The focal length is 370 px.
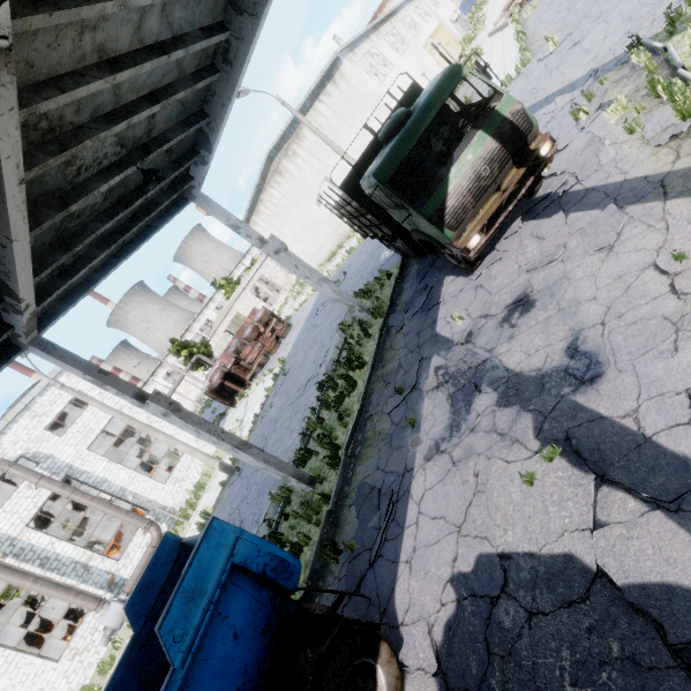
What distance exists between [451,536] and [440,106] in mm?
7935

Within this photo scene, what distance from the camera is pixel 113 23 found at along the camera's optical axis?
5.94 m

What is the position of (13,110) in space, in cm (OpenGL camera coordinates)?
(-374, 266, -419)

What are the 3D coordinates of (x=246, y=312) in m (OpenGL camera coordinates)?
(-12.03, 4.15, -45.22)

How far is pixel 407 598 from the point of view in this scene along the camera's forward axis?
5632 mm

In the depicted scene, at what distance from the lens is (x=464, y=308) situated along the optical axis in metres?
8.97

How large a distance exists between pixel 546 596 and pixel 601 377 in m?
2.78

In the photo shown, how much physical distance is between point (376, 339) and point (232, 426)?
17007 mm

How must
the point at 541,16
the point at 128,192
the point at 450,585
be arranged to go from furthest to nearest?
the point at 541,16 > the point at 128,192 > the point at 450,585

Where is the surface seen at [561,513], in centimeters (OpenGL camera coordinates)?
(256, -198, -436)

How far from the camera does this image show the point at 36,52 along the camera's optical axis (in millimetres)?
5057

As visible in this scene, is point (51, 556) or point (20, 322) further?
point (51, 556)

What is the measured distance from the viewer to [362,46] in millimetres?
25414

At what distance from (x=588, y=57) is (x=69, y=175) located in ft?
48.3

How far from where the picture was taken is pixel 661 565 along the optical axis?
338 centimetres

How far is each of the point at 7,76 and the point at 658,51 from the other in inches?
480

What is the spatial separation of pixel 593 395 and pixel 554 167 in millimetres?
6807

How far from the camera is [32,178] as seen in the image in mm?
6314

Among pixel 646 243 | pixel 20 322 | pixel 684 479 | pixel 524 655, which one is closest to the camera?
pixel 684 479

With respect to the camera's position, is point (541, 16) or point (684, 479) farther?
point (541, 16)

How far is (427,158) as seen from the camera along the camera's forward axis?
940 centimetres

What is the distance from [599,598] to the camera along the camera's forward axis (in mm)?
3677

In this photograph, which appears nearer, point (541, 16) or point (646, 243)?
point (646, 243)
